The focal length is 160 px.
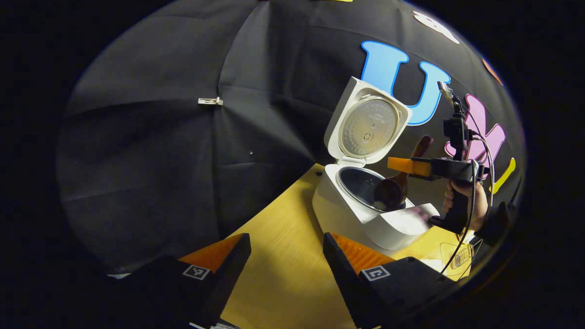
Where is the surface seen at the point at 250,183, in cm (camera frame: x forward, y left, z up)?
(73.7, 20.6, -10.7)

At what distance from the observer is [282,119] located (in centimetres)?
62.0

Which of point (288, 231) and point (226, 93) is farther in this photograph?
point (226, 93)

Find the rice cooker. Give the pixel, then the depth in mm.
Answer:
(367, 206), 278 mm

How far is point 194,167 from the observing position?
515 millimetres

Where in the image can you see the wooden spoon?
(397, 184)

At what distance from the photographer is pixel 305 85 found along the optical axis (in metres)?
0.51

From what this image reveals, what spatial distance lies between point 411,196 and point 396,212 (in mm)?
519

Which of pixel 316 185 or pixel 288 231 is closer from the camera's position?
pixel 288 231

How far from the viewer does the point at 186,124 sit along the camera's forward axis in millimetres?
427

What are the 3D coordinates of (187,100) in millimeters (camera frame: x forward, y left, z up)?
(384, 337, 237)

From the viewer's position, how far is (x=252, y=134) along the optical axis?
0.63 m

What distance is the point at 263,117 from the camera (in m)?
0.60

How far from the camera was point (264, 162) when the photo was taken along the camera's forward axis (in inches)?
28.31

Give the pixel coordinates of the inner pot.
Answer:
(355, 182)

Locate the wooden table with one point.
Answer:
(279, 260)

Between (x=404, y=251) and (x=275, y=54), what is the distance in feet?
2.99

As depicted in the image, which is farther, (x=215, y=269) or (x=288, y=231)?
(x=288, y=231)

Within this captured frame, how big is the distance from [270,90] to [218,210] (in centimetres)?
65.5

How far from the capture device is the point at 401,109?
13.63 inches

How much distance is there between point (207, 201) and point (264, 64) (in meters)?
0.69
